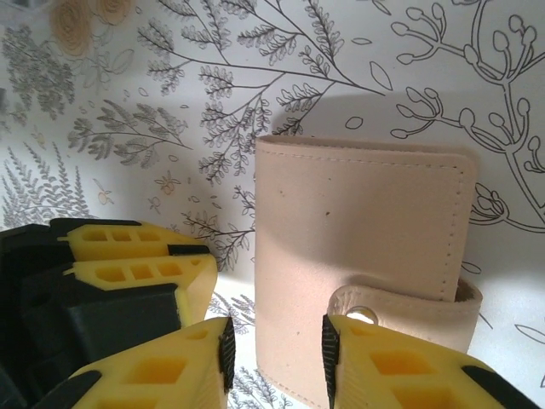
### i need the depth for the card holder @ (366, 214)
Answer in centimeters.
9.8 centimeters

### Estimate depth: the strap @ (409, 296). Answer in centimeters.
9.6 centimeters

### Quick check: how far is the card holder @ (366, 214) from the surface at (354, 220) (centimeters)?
0.4 centimeters

